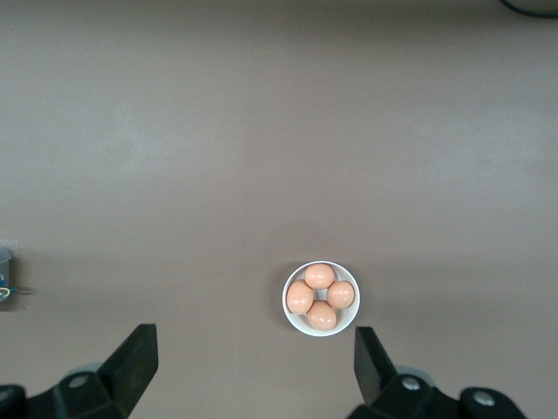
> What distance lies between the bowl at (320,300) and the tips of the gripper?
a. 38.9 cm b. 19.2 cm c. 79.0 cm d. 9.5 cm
a. 38.9 cm
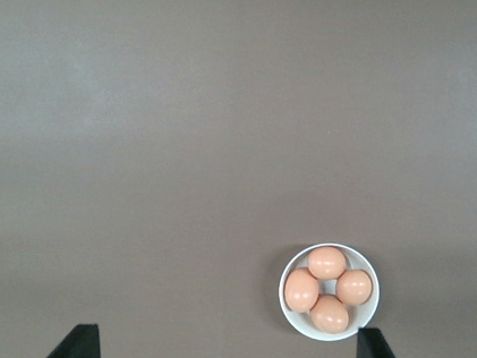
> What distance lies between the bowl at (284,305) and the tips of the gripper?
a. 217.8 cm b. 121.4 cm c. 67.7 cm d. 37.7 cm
d. 37.7 cm
